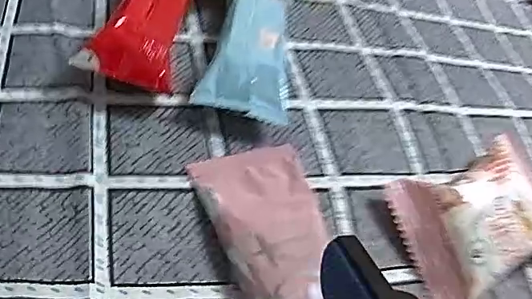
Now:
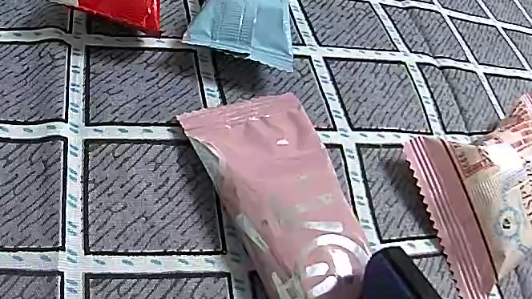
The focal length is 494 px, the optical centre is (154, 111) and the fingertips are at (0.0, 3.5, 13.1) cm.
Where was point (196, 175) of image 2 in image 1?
[203, 218]
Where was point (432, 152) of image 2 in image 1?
[411, 192]
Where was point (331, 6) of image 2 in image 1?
[324, 59]
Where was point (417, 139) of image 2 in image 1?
[398, 181]
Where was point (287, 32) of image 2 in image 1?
[282, 88]
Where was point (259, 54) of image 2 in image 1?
[257, 111]
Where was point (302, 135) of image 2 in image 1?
[294, 181]
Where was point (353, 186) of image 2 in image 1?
[339, 224]
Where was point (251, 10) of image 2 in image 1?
[250, 70]
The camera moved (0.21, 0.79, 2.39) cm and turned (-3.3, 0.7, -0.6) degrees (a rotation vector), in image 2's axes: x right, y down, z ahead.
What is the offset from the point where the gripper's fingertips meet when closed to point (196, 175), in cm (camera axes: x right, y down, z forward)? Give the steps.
In image 1: (203, 218)
Lens distortion: too large to triangulate
Estimated depth ≈ 13.6 cm
Right of the camera = (x - centre x) × depth / focal length = (196 - 154) × 13.6 / 494 = 1.2 cm
Down from the camera = (y - centre y) × depth / focal length = (175 - 111) × 13.6 / 494 = 1.8 cm
Offset = (right, down, depth) - fingertips = (1.2, 1.8, 13.6) - (0.0, 3.5, 13.1) = (1.2, -1.7, 0.5) cm
Would the fingertips close on that exact spot? maybe
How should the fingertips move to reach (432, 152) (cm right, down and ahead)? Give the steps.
In image 1: (411, 192)
Lens distortion: too large to triangulate
Estimated depth ≈ 14.2 cm
Right of the camera ≈ 9.0 cm
Down from the camera ≈ 1.3 cm
Offset = (right, down, depth) - fingertips = (9.0, 1.3, 14.2) - (0.0, 3.5, 13.1) = (9.0, -2.2, 1.1) cm
Would the fingertips close on that exact spot? no
